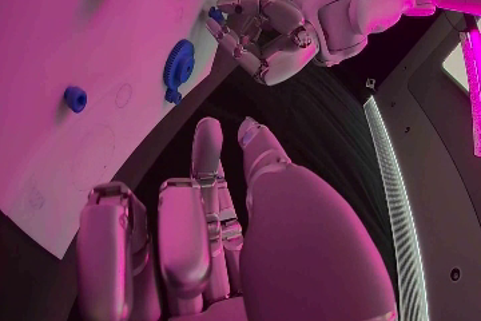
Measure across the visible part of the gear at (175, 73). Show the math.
True span ≈ 7.8 cm
Edges: (167, 100), (187, 41)
Span in the image = √((187 − 167)² + (100 − 41)²) = 62 px
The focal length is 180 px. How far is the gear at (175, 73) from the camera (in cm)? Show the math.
Distance = focal length × true span ÷ span in the image = 180 × 7.8 ÷ 62 = 22.6 cm
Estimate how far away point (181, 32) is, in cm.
19.2
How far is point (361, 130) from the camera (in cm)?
195.1
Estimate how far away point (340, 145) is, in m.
1.435
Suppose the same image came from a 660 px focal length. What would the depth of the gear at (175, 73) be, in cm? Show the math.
Distance = focal length × true span ÷ span in the image = 660 × 7.8 ÷ 62 = 83.0 cm
